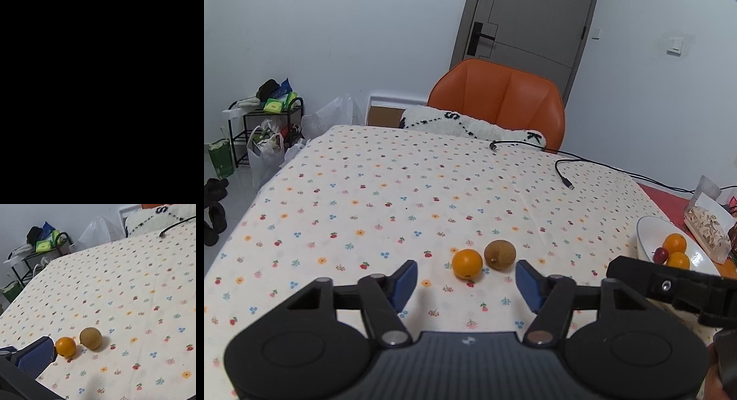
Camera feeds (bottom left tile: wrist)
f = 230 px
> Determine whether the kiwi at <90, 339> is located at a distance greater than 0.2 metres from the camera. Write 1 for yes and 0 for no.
1
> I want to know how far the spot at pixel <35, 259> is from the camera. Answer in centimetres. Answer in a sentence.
In camera coordinates, the spot at pixel <35, 259> has a depth of 211.3 centimetres.
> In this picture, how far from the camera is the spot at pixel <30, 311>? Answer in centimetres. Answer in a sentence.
The depth of the spot at pixel <30, 311> is 42.3 centimetres.
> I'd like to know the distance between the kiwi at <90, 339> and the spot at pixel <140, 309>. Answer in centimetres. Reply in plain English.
Straight-line distance, the kiwi at <90, 339> to the spot at pixel <140, 309>: 7.8 centimetres.
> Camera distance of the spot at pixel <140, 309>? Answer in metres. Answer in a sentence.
The distance from the camera to the spot at pixel <140, 309> is 0.292 metres.
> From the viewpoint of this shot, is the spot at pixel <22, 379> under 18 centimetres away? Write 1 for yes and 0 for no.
1
